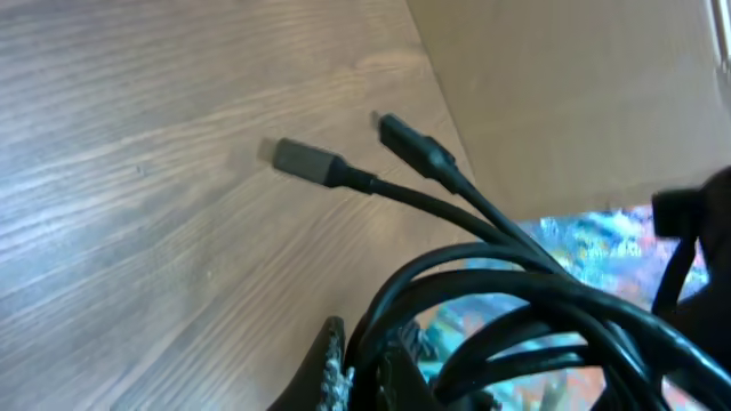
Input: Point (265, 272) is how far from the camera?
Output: 40.2 centimetres.
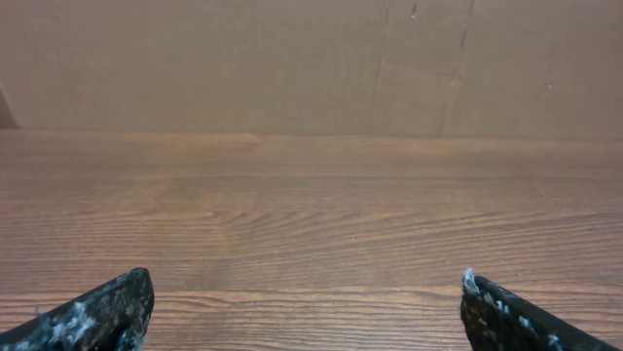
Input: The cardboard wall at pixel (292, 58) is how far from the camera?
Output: 55.5 centimetres.
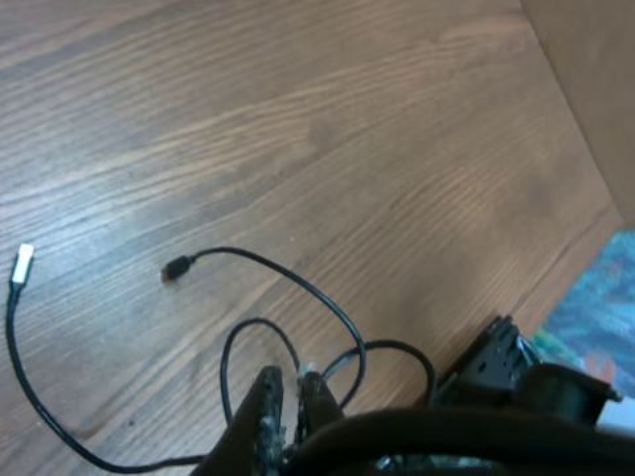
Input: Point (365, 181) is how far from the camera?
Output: 49.8 centimetres.
